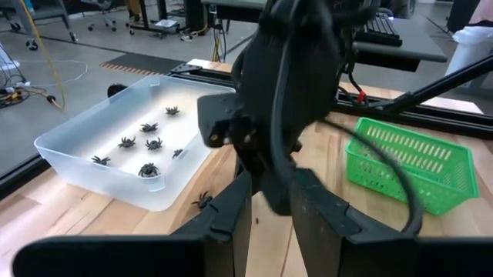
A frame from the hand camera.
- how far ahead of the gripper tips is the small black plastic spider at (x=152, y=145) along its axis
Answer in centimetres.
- 28.1 centimetres forward.
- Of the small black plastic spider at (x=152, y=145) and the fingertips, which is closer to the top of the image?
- The small black plastic spider at (x=152, y=145) is nearer the top of the image than the fingertips.
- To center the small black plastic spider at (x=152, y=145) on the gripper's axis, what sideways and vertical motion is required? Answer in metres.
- Go 0.167 metres left and 0.090 metres down.
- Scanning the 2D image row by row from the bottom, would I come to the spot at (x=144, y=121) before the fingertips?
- No.
